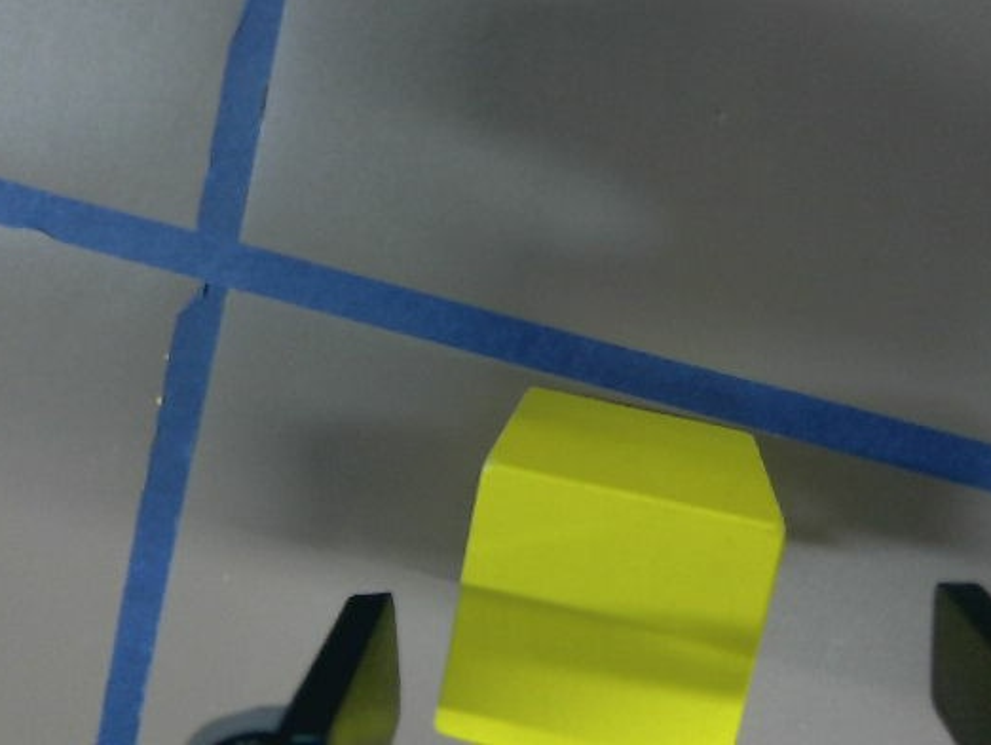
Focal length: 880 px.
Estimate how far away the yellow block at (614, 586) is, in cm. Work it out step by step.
True size ≈ 4.9 cm
Opposite edges: (465, 557), (766, 617)
Apparent size = √((766 − 465)² + (617 − 557)²) = 307 px
Depth = focal length × true size / apparent size = 880 × 4.9 / 307 = 14.0 cm
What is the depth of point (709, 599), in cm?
13.8
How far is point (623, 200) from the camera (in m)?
0.184
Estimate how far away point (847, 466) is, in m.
0.188
